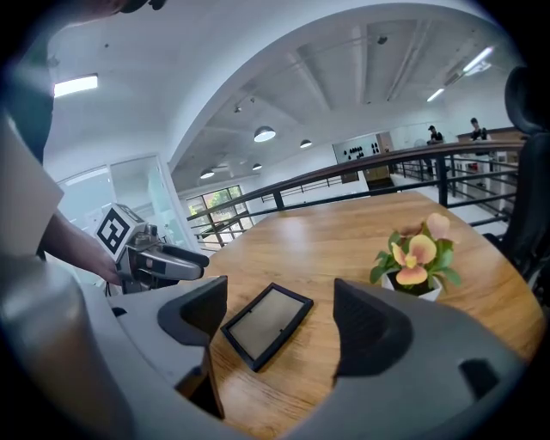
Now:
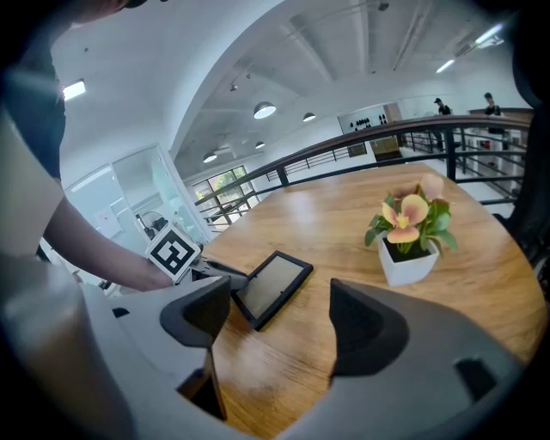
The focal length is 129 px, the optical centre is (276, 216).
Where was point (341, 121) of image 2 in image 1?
[335, 149]
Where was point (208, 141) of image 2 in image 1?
[207, 158]
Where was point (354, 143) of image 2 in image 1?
[349, 171]
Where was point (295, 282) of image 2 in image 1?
[295, 319]
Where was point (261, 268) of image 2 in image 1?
[257, 302]
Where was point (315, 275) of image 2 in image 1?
[316, 311]
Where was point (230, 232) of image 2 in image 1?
[223, 256]
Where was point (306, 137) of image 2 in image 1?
[301, 163]
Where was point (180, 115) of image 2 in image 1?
[184, 129]
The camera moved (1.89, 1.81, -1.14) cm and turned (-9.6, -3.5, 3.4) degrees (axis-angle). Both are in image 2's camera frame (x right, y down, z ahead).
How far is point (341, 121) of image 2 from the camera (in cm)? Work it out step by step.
In image 1: (335, 149)
Lens distortion: too large to triangulate
Estimated depth ≈ 447.6 cm
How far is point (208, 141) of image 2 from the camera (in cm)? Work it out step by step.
In image 1: (207, 158)
Lens distortion: too large to triangulate
Estimated depth ≈ 410.9 cm
